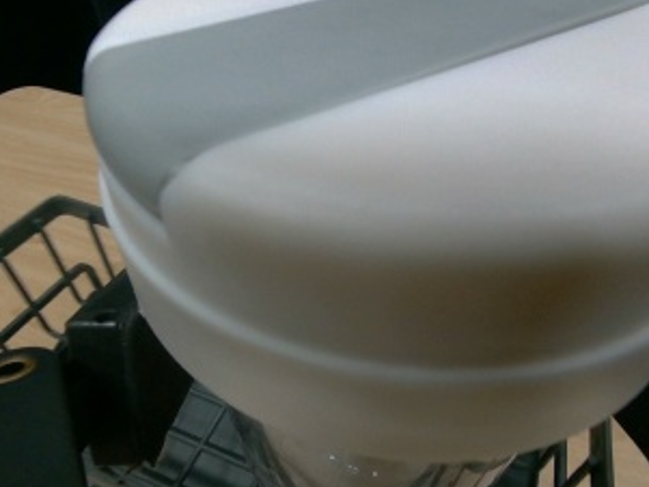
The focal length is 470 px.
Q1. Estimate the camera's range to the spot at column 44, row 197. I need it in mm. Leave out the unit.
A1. 379

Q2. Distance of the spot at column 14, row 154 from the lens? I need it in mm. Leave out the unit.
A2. 428

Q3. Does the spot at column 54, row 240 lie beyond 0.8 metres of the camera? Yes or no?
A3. No

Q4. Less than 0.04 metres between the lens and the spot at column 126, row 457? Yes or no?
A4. No

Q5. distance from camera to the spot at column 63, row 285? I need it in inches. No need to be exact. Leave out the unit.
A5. 9

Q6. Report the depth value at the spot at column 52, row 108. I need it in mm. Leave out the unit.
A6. 492

